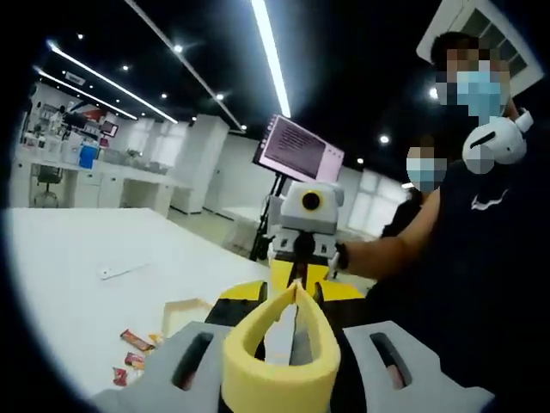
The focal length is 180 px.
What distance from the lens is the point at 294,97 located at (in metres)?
2.919

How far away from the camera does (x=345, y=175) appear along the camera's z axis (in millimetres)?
4946

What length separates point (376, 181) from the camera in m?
4.798

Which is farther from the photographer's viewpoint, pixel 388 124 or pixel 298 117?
pixel 298 117

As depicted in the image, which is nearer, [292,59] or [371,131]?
[292,59]

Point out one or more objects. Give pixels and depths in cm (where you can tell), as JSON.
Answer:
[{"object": "pale cardboard box", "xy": [185, 310], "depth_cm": 39.2}, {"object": "white table", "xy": [76, 257]}]

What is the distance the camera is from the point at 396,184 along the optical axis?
470.1 cm

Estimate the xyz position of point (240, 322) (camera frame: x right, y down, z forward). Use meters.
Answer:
(-0.020, 0.050, 0.063)

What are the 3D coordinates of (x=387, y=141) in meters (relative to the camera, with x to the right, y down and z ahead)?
(2.052, -1.292, 3.213)

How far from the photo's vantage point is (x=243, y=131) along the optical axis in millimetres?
4814

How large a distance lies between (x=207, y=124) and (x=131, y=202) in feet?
9.103

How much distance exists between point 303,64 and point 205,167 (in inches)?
136.08

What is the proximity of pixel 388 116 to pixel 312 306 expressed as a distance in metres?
3.344

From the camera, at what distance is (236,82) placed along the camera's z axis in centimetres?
276.1

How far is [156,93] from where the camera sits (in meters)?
3.277

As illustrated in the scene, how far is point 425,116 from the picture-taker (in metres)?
2.022

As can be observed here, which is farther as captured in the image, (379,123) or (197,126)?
(197,126)

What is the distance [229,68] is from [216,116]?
195.7 cm
